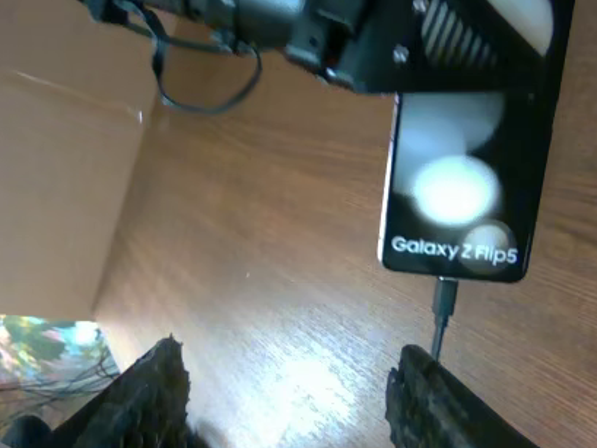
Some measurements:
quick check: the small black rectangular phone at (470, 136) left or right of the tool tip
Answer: Looks like right.
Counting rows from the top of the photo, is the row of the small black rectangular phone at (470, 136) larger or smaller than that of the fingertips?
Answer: The row number is smaller for the small black rectangular phone at (470, 136).
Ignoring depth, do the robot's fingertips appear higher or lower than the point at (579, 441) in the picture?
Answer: In the picture, the robot's fingertips appear higher than the point at (579, 441).
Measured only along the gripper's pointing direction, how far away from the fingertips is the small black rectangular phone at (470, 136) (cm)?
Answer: About 14 cm.
